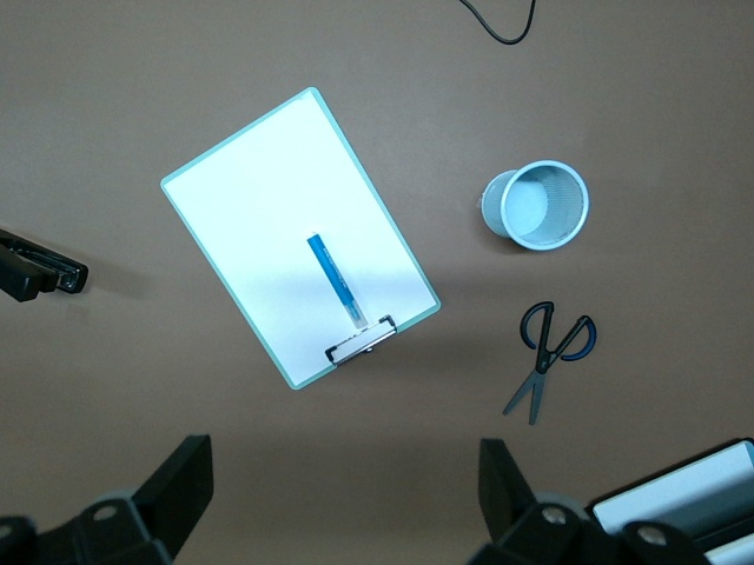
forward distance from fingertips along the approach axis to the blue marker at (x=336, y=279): 39.8 centimetres.
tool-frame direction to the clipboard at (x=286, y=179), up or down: Up.
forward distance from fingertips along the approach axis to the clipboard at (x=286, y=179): 40.5 centimetres.
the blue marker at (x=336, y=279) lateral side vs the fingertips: Left.
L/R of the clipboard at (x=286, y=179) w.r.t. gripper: Left.
